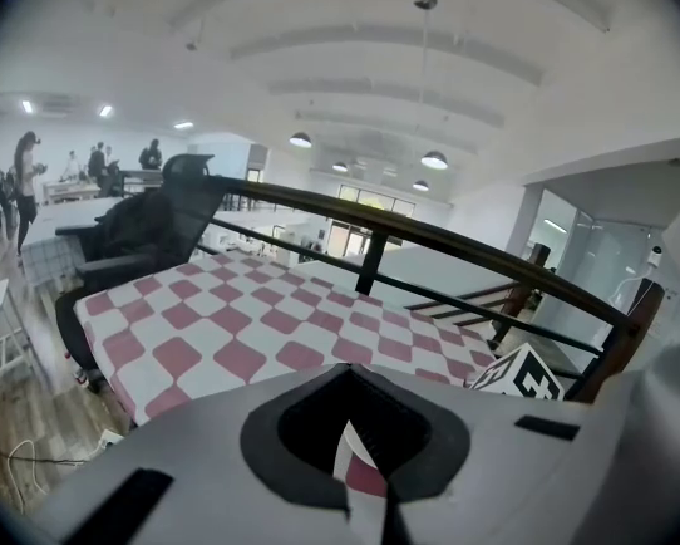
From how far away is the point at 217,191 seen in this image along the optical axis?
69.0 centimetres

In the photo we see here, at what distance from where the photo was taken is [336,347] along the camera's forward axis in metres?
0.38

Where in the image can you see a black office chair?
[149,224]

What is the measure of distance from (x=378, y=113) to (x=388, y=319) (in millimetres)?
4934

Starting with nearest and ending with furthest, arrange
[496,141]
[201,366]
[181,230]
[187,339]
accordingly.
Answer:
[201,366] < [187,339] < [181,230] < [496,141]

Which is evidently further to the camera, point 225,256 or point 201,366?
point 225,256

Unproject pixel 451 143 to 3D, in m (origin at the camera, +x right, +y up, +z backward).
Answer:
(2.668, 3.128, -3.658)

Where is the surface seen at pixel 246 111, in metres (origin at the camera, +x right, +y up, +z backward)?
(-2.060, 3.513, -3.158)

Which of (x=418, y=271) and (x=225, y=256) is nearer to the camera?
(x=225, y=256)

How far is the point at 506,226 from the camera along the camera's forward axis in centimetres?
249.8

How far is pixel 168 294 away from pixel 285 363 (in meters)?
0.34

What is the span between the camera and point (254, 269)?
0.61 m

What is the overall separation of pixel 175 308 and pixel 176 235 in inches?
21.16

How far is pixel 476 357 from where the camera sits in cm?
42.5

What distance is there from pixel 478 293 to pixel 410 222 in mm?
1923

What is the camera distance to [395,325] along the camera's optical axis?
1.639ft

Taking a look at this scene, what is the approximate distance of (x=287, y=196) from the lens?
691 millimetres

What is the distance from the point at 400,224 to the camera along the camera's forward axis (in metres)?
0.60
